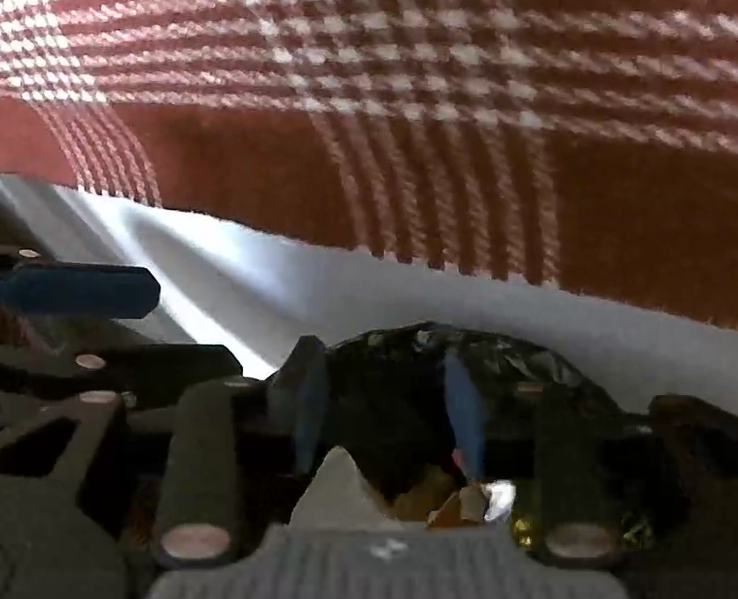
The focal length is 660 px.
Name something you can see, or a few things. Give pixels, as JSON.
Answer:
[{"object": "white paper scrap", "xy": [335, 484]}]

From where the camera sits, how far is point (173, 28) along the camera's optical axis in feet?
0.688

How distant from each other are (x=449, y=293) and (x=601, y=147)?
210mm

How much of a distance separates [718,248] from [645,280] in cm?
3.1

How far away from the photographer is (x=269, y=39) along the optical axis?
7.52 inches

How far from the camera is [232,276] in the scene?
0.549 m

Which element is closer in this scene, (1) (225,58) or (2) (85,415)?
(2) (85,415)

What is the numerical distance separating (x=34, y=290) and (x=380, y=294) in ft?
0.850

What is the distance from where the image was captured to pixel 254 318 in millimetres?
609

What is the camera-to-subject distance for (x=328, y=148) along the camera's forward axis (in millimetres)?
229

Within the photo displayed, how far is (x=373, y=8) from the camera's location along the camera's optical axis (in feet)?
0.528

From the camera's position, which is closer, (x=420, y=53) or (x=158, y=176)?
(x=420, y=53)

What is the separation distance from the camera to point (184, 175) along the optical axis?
298 mm

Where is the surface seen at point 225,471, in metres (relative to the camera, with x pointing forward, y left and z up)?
(0.074, 0.017, -0.020)

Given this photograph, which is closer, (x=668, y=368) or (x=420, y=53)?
(x=420, y=53)

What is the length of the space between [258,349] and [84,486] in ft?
2.075

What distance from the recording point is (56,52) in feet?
0.871

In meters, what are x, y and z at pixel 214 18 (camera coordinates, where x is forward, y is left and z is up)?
(0.196, 0.051, 0.090)
